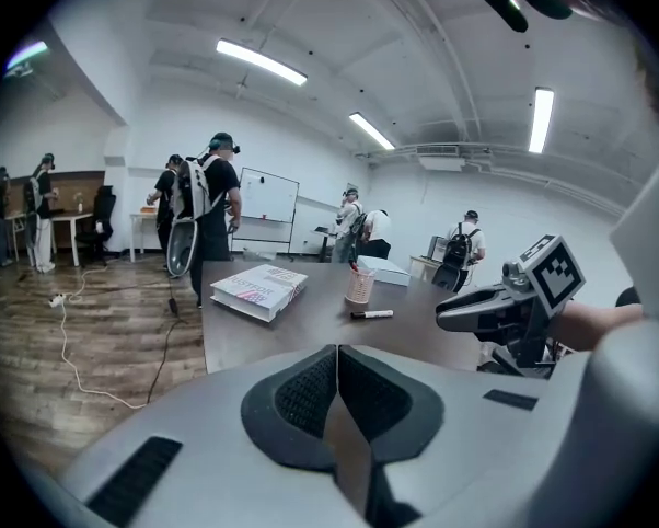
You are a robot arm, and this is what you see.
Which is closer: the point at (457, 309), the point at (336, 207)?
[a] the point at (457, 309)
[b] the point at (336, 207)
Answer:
[a]
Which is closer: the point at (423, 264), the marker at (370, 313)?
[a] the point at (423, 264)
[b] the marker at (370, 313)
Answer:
[b]
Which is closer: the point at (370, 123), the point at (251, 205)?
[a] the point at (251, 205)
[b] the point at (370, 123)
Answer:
[b]
